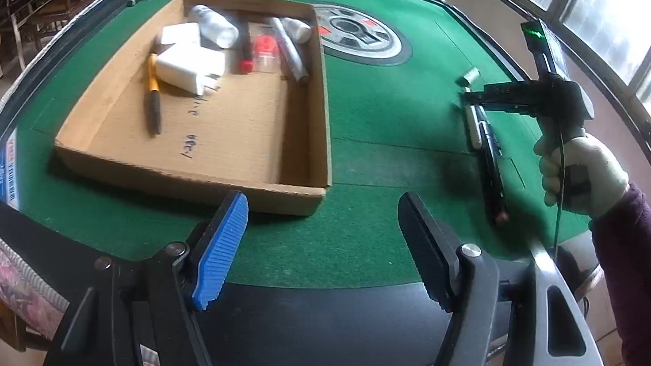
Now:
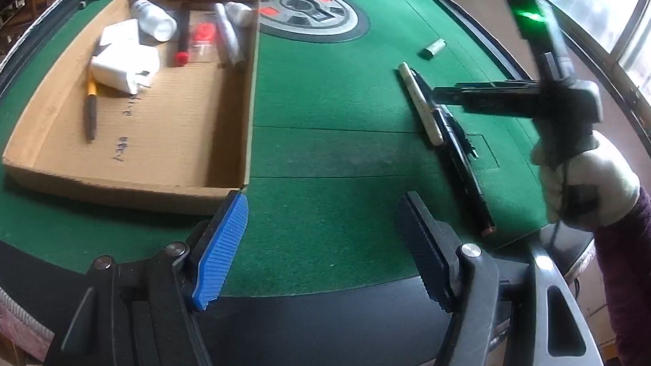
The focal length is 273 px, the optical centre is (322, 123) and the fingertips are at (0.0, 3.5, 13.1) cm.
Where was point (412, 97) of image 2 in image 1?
[454, 121]
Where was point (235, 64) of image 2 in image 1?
[298, 78]
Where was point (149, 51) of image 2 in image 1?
[217, 55]
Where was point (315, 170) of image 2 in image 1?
[374, 180]
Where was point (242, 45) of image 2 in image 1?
[304, 60]
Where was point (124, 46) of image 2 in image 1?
[190, 47]
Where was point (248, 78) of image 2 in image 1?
[317, 91]
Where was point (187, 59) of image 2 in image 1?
[251, 68]
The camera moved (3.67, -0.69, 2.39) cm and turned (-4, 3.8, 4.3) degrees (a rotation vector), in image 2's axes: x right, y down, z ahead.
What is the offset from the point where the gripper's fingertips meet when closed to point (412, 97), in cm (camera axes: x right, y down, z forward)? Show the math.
Same point in image 1: (454, 121)
Lens distortion: too large to triangulate
Depth: about 29.3 cm
Right of the camera: about 10.1 cm
Down from the camera: about -2.9 cm
From the fingertips = (right, down, depth) - fingertips = (10.1, -2.9, 29.3) - (0.0, 3.5, 13.1) = (10.1, -6.4, 16.2) cm
Would closing now pinch that exact spot? no
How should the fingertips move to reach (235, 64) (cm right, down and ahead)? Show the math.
Same point in image 1: (298, 78)
Lens distortion: too large to triangulate
Depth: about 24.7 cm
Right of the camera: about -8.3 cm
Down from the camera: about -5.6 cm
From the fingertips = (right, down, depth) - fingertips = (-8.3, -5.6, 24.7) - (0.0, 3.5, 13.1) = (-8.3, -9.1, 11.6) cm
Would closing now pinch that exact spot? no
